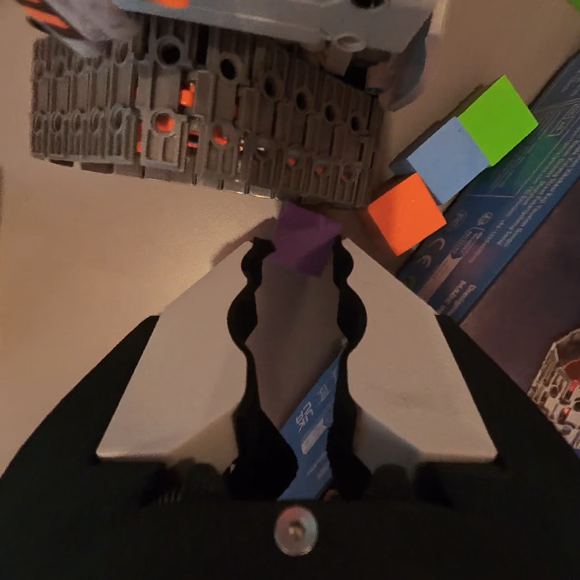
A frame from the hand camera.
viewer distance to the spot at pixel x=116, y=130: 3.8 inches
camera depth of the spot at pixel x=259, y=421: 7.3 inches
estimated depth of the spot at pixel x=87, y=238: 6.7 inches
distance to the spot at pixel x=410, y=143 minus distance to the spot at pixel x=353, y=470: 1.5 inches
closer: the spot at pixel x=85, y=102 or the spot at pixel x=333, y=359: the spot at pixel x=85, y=102
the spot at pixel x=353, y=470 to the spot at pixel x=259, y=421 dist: 2.7 inches
